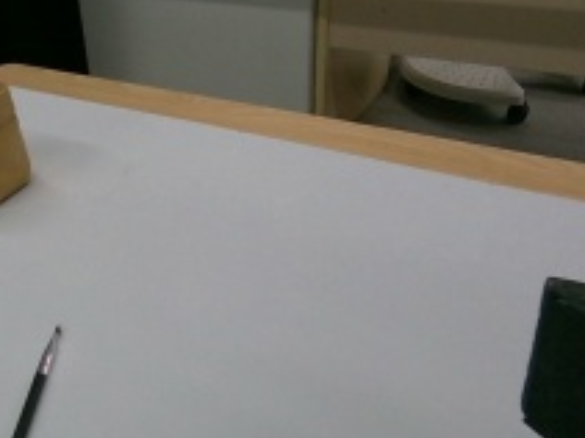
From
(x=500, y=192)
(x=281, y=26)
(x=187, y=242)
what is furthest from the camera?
(x=281, y=26)

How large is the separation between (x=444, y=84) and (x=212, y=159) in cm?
159.8

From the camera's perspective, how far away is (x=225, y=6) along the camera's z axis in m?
1.616

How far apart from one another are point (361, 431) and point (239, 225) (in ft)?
0.568

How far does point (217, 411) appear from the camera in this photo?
271 millimetres

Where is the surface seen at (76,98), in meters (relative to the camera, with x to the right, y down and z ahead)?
(-0.215, -0.121, 0.584)

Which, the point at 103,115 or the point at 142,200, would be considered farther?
the point at 103,115

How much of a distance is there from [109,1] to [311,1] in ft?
1.986

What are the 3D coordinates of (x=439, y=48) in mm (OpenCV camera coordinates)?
(331, -392, 1499)

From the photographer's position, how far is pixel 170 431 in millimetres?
261

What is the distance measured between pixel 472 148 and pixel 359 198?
5.93 inches

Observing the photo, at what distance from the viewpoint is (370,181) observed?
1.473ft

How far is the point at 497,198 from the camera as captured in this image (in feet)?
1.411

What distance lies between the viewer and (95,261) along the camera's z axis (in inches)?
14.33

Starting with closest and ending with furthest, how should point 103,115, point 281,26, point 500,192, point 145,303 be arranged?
point 145,303 → point 500,192 → point 103,115 → point 281,26

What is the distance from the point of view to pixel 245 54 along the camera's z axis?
5.466ft

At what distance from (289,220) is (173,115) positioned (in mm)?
242

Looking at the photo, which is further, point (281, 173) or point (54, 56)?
point (54, 56)

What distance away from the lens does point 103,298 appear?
33.6 centimetres

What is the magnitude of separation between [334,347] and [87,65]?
166.7 centimetres

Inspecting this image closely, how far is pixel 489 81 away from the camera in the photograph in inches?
76.13

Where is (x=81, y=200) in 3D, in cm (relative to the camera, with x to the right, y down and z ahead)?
(-15.4, -1.4, 42.4)
